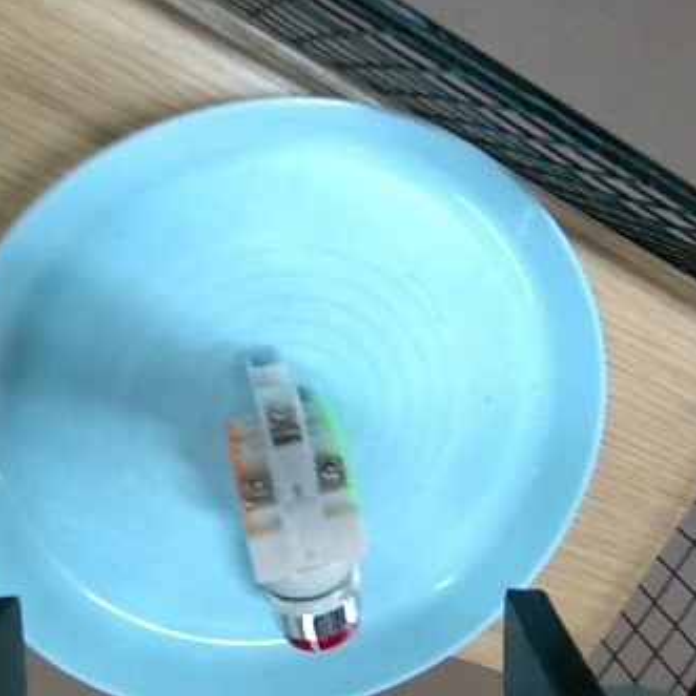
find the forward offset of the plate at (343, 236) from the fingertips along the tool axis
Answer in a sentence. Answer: Moving straight along its axis, the tool tip reaches the level of the plate at (343, 236) after 68 mm.
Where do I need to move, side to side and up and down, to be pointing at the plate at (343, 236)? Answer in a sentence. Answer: The gripper is lined up with the plate at (343, 236) once it moves 17 mm right and 75 mm up.
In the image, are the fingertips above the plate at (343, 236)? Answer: No.
